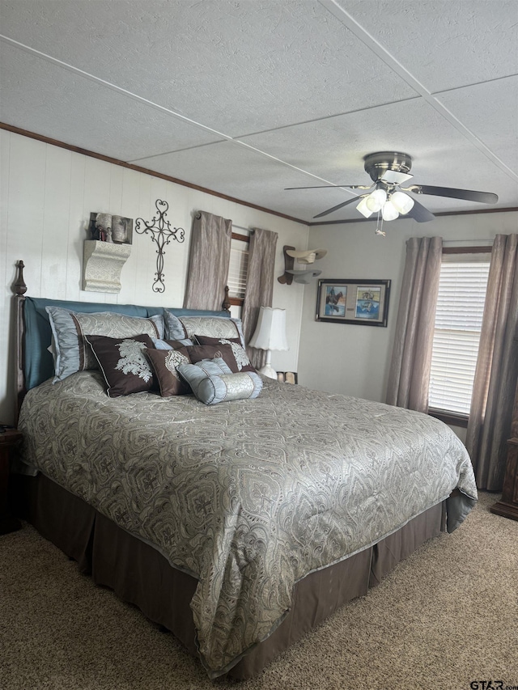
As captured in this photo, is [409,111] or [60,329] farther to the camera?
[60,329]

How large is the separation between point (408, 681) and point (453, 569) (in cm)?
107

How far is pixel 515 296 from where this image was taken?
4.20 meters

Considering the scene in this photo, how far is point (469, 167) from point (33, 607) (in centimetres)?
350

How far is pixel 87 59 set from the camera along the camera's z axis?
2.20 meters

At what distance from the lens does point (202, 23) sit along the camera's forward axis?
1854 millimetres

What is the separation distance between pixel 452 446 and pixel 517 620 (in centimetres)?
95

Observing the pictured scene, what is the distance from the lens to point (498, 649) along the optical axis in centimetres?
221

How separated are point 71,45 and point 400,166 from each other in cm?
203

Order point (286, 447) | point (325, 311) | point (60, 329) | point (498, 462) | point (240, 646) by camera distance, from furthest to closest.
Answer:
point (325, 311) → point (498, 462) → point (60, 329) → point (286, 447) → point (240, 646)

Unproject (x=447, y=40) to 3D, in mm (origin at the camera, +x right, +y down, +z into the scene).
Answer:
(684, -1101, 1832)

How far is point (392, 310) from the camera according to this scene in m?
5.08

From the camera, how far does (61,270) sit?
356 centimetres

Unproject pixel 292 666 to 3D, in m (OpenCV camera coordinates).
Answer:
(0.13, 1.28, 2.02)

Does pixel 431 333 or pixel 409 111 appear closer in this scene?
pixel 409 111

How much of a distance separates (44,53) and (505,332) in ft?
12.5

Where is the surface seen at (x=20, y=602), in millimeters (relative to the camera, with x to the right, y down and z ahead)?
(-1080, 1166, 2295)

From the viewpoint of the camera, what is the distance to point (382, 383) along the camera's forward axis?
5145 mm

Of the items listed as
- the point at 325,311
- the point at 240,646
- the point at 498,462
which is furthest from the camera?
the point at 325,311

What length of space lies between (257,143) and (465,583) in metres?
2.82

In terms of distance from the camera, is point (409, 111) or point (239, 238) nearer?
point (409, 111)

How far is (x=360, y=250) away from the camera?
5.31 m

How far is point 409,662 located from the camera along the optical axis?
2086mm
